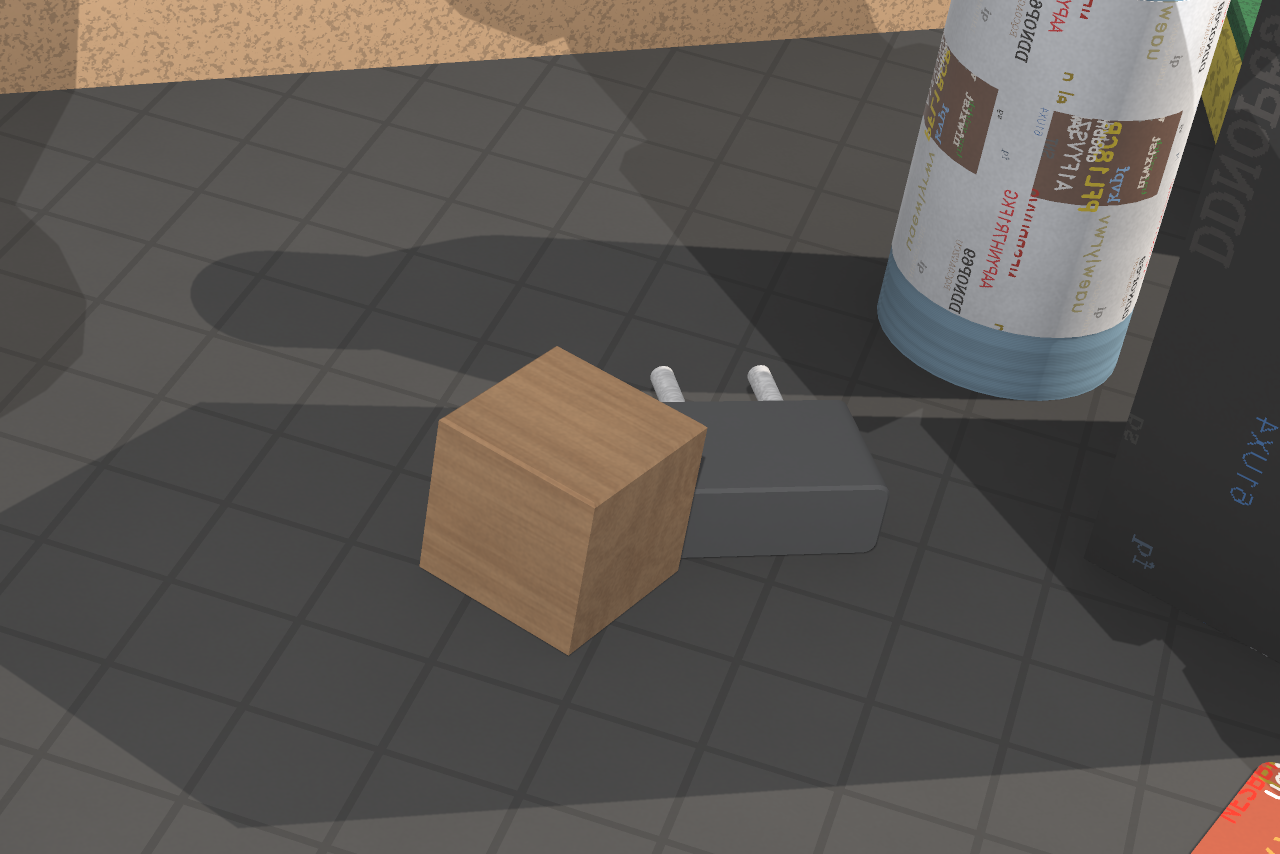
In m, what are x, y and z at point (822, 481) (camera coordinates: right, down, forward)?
(0.032, 0.009, 0.454)

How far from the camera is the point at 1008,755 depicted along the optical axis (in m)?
0.426

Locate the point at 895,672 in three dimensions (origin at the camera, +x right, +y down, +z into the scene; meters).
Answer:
(0.043, 0.041, 0.439)

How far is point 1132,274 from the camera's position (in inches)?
19.89

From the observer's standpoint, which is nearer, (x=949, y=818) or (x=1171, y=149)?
(x=949, y=818)

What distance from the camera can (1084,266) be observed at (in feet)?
1.625

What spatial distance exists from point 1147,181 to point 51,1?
0.226 meters

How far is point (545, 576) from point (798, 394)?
95mm

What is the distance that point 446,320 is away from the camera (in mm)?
504

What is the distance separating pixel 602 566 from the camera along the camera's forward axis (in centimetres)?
42.4

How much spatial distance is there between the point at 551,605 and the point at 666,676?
0.022 metres

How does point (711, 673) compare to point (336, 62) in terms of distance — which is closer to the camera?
point (711, 673)

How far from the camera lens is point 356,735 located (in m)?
0.407

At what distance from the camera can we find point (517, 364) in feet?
1.627

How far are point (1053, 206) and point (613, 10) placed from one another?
5.90 inches

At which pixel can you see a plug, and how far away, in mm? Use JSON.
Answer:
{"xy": [778, 475], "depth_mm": 453}

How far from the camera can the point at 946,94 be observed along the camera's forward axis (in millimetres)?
492

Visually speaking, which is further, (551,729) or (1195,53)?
(1195,53)
